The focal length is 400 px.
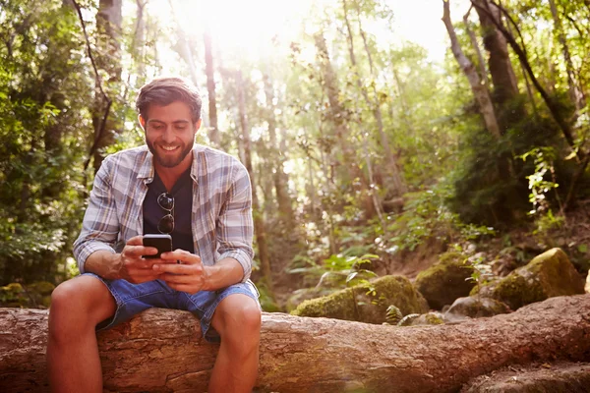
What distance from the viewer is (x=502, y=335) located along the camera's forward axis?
3.23m

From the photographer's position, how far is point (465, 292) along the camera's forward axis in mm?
6305

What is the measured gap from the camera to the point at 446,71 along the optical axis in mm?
26625

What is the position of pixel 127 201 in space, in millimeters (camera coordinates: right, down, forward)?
(-1099, 35, 2625)

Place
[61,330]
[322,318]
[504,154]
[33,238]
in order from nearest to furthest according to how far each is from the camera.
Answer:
[61,330] → [322,318] → [33,238] → [504,154]

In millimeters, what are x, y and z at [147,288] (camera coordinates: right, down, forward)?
(-945, 587, 2557)

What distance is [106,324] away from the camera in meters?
2.33

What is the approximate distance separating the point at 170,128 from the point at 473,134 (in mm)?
7663

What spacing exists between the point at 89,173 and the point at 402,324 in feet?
24.2

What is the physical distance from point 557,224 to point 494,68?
428 cm

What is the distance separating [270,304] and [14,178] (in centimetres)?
556

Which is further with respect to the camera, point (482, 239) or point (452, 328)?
point (482, 239)

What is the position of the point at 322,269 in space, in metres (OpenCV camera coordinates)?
(0.70, 1.91, 10.44)

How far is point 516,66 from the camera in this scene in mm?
13828

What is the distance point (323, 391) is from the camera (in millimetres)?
2764

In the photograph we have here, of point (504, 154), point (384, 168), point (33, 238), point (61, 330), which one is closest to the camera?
point (61, 330)

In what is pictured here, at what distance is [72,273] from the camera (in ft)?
34.4

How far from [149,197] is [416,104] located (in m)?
22.8

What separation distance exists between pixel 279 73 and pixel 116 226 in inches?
1070

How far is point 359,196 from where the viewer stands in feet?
46.4

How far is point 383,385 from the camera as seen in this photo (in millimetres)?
2842

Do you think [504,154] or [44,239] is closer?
[44,239]

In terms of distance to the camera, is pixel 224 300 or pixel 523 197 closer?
pixel 224 300
